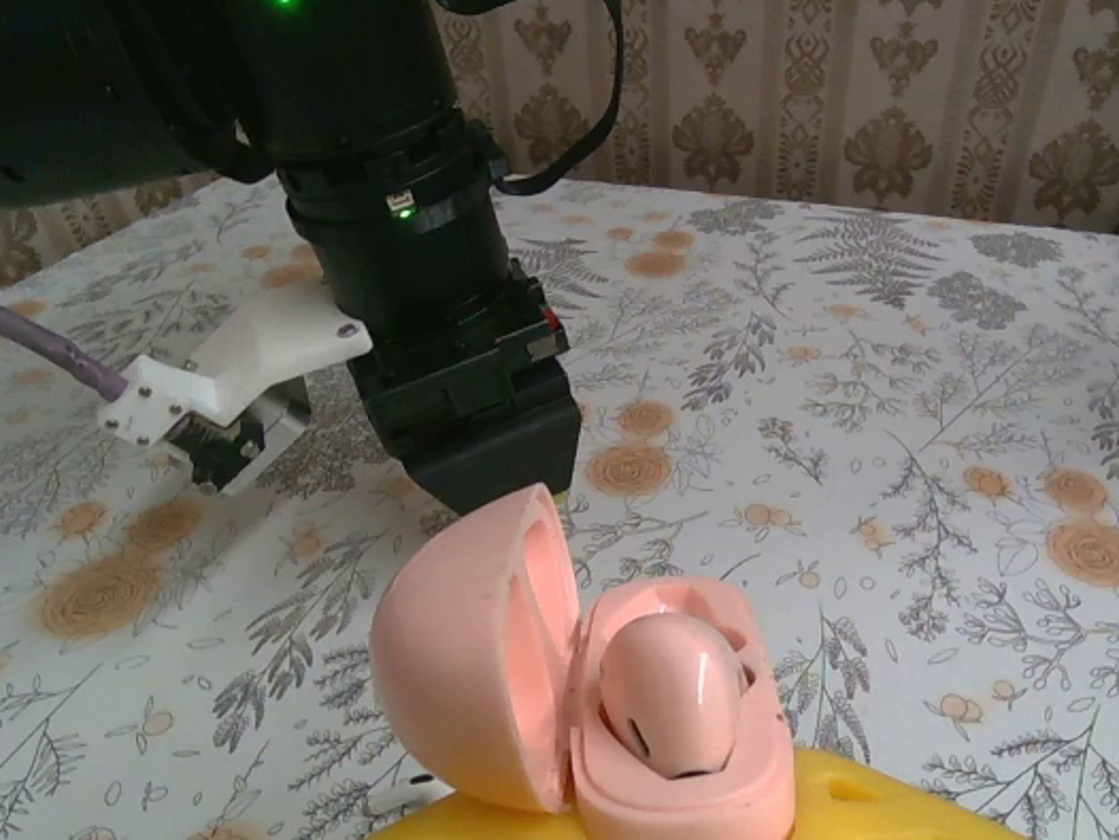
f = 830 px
Is the breadth of the seated earbud smaller than 3 cm?
A: Yes B: No
A
Let me check the distance from the charging case at (675,832) to the seated earbud at (673,694). Report lengths in cm.
1.1 cm
